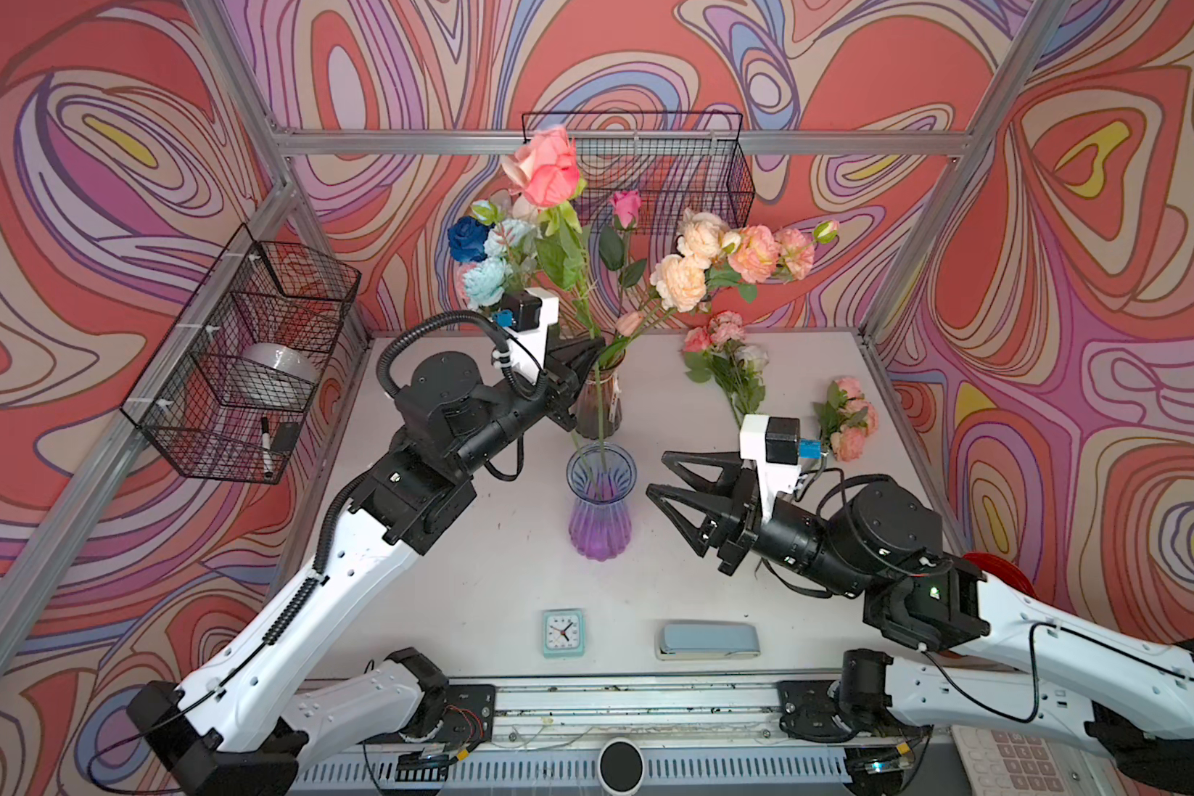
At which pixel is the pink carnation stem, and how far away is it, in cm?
(759, 255), 70.5 cm
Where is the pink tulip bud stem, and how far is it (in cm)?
(626, 324), 83.2 cm
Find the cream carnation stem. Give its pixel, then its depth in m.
(679, 281), 0.716 m
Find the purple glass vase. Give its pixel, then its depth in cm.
(600, 477), 81.7 cm
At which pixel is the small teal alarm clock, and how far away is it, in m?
(563, 629), 0.796 m
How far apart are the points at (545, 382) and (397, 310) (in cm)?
83.9
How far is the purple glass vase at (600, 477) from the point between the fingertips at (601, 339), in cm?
29.6
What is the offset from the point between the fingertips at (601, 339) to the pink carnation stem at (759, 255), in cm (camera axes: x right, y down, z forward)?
21.1, -12.1, 11.3
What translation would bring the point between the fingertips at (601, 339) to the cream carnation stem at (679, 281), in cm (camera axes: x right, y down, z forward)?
10.6, -8.9, 12.3
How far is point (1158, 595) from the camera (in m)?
0.632
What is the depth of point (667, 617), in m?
0.838
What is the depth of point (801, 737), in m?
0.708
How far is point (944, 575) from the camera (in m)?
0.463
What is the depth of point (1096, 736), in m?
0.487
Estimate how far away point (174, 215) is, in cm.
71.3
